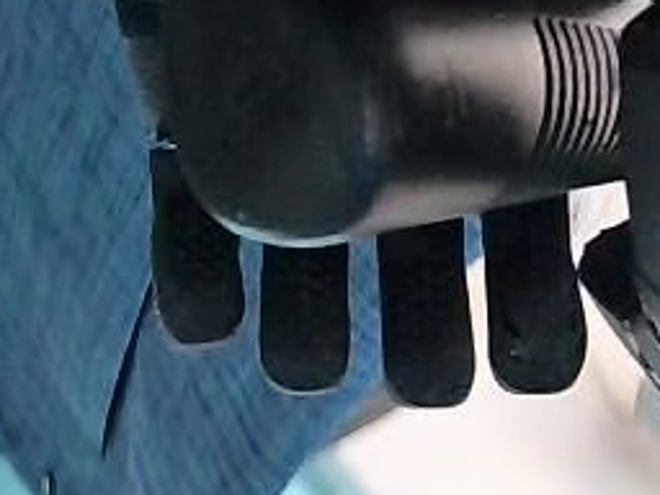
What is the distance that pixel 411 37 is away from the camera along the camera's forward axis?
70mm

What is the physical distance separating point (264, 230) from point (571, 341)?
76 millimetres

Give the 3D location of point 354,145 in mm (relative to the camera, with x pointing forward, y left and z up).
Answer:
(69, -2, 9)

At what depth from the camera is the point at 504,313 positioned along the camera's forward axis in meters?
0.138

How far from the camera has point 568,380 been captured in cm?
13.6

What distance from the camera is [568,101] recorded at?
84 millimetres

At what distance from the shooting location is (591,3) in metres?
0.083

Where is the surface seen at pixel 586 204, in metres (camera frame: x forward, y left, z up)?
(0.145, -0.049, 0.008)

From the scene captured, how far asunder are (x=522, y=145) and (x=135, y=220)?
300 millimetres

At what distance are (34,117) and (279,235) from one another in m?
0.376

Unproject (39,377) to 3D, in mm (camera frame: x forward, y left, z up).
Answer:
(465, 167, -76)

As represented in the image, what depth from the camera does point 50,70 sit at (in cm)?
40.1

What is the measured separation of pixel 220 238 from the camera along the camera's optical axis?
145mm

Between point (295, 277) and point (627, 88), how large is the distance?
84mm

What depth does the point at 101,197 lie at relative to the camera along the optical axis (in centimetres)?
37.7

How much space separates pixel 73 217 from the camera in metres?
0.399

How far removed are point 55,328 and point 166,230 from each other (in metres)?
0.318
